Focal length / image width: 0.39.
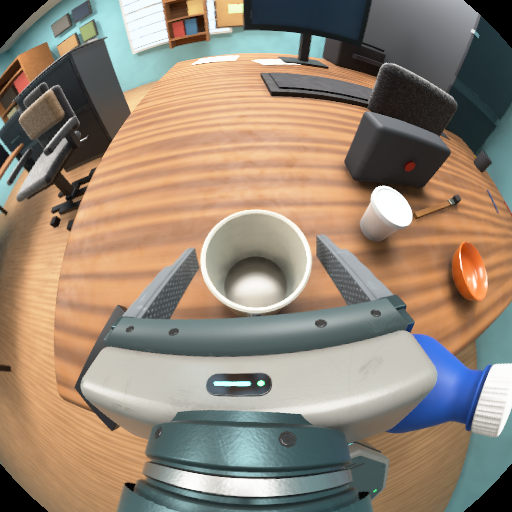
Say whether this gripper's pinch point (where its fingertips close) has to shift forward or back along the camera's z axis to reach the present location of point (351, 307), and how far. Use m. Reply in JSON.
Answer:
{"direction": "back", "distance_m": 0.134}

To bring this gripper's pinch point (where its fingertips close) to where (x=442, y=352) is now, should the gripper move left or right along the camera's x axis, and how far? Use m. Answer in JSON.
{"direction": "right", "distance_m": 0.102}

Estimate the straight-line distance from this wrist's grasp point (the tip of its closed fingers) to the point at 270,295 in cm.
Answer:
6.4

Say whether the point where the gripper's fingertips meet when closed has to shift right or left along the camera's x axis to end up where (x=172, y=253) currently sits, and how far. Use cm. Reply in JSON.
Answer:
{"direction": "left", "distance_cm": 11.9}

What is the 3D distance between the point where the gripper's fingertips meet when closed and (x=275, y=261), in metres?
0.051

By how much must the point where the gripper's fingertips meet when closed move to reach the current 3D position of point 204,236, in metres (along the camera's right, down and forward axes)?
(-0.074, -0.023, 0.069)

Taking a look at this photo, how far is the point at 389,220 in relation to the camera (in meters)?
0.213

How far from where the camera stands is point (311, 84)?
0.491m

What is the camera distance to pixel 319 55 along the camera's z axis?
7.710 feet

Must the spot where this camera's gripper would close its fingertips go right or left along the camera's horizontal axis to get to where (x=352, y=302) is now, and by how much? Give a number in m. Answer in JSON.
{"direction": "right", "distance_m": 0.063}

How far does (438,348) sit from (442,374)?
2.0cm

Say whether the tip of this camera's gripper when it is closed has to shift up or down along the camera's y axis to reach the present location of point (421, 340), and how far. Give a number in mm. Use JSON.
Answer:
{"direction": "down", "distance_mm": 53}

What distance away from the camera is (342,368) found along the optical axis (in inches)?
1.90

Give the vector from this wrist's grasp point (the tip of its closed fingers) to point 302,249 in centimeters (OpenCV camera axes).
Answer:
(4.0, -0.1, -4.1)

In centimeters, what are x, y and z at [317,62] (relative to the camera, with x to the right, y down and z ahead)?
(36.6, -115.1, 73.7)

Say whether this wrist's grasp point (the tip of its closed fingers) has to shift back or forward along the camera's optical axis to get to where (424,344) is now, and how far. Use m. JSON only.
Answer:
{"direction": "back", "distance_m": 0.133}

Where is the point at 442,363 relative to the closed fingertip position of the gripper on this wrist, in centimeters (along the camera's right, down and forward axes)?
(9.5, 5.9, -15.0)

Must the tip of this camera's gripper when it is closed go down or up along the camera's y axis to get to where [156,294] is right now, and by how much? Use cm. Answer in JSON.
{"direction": "down", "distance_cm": 3.1}

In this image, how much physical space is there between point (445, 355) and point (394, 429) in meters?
0.049
